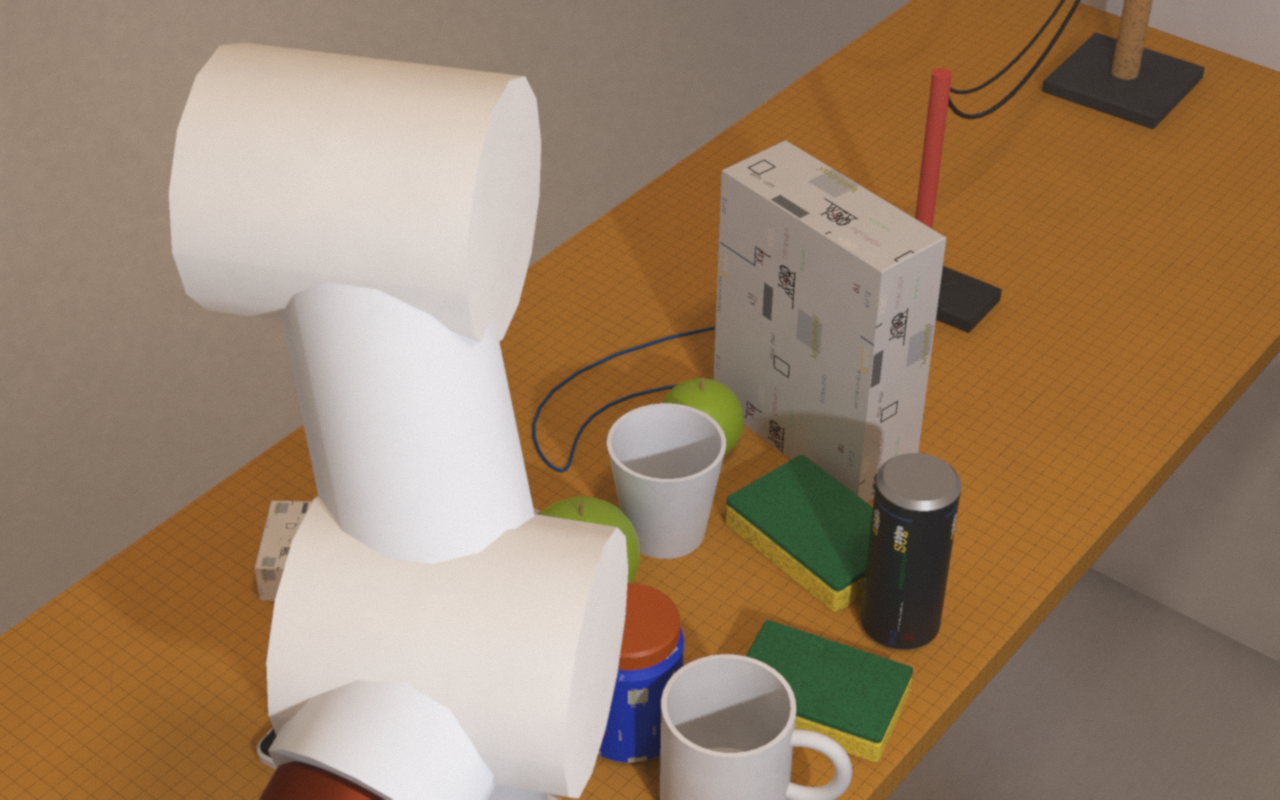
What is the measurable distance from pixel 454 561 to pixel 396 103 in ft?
0.534

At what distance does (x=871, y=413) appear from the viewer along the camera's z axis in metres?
1.332

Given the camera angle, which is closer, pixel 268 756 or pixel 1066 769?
pixel 268 756

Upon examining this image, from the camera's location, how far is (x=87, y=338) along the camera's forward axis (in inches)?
105.58

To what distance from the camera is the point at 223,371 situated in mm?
2629

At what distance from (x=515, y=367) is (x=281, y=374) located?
1.184 meters

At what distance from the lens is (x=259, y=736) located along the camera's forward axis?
1.223 m

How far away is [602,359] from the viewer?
1.509 m

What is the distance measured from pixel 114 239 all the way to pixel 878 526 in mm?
1906

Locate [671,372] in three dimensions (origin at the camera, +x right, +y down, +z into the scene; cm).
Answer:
(2.4, -2.1, 150.2)

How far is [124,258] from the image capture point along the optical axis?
9.270 ft

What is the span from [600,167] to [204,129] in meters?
2.348

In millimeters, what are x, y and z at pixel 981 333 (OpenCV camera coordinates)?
(271, -53, 1542)

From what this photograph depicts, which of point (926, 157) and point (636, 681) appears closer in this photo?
point (636, 681)

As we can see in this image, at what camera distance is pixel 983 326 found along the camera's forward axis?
60.98 inches

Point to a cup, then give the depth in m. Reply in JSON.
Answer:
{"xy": [666, 454], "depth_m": 1.363}

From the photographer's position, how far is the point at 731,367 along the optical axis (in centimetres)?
143.5

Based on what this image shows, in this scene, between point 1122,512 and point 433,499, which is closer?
point 433,499
